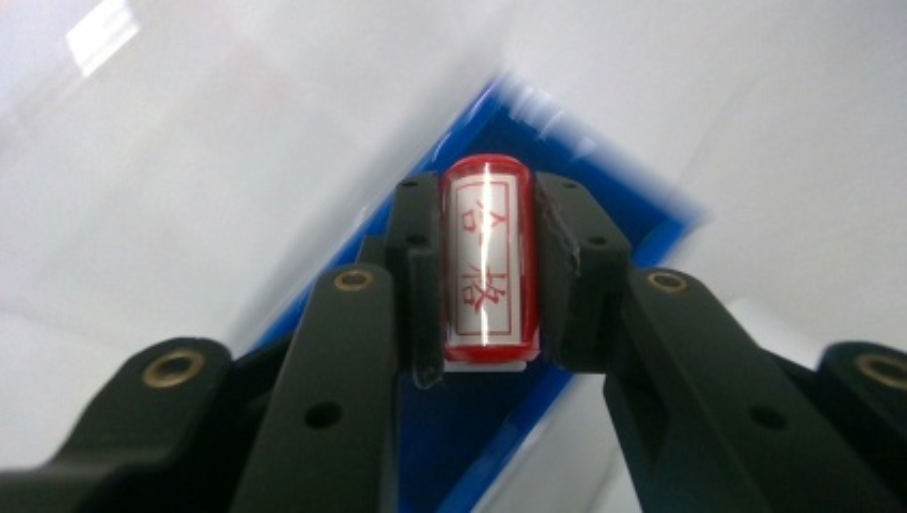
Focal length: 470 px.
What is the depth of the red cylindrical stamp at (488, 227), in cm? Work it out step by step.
Actual size: about 4.7 cm
Opposite edges: (487, 154), (492, 362)
Size in pixels = sqrt((492 - 487)^2 + (362 - 154)^2) = 208 px
Distance from the camera = focal length * actual size / size in pixels = 470 * 4.7 / 208 = 10.6 cm
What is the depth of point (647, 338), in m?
0.070
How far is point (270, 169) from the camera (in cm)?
18.0
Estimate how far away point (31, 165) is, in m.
0.189
